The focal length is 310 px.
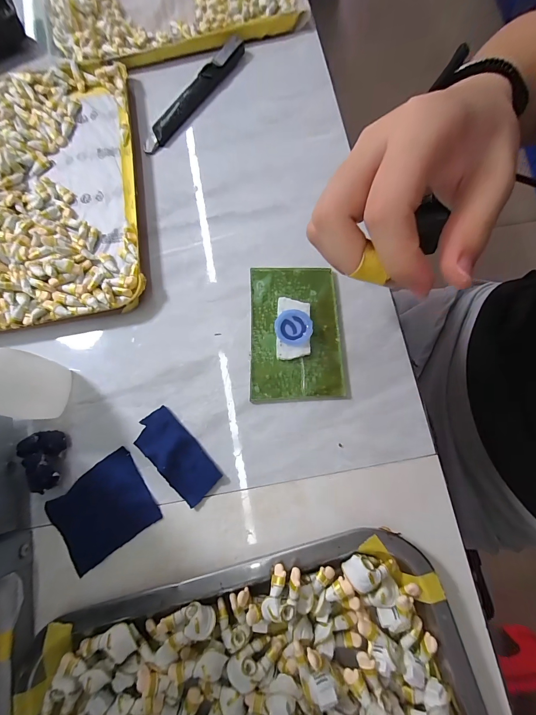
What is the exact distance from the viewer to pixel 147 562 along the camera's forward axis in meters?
0.197

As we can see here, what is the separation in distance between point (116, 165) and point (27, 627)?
35.1 centimetres

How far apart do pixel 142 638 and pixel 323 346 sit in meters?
0.228

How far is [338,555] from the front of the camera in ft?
0.597

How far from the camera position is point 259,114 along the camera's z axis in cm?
29.6

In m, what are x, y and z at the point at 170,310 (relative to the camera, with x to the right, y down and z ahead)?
(-0.076, -0.034, 0.248)

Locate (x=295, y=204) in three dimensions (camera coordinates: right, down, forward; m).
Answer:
(0.023, -0.123, 0.270)

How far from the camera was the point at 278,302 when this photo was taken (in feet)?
0.793

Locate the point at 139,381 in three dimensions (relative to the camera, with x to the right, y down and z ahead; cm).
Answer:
(-9.7, 2.1, 23.4)

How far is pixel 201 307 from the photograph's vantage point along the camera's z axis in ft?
0.815

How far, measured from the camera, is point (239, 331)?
244 mm

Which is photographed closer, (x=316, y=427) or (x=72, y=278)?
(x=316, y=427)

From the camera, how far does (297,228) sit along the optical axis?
0.265m

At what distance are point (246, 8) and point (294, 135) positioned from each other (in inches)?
5.13

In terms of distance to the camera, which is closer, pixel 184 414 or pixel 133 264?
pixel 184 414

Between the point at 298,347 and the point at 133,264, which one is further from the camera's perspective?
the point at 133,264

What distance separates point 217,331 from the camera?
0.244 metres

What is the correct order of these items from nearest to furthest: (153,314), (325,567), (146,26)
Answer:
(325,567) → (153,314) → (146,26)

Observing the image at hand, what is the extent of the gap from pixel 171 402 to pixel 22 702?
19.7cm

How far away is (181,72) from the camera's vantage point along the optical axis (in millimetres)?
319

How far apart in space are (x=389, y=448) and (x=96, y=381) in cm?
22.3

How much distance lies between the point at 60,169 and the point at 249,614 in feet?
1.236

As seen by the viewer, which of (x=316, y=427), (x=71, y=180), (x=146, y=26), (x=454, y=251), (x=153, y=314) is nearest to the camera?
(x=454, y=251)
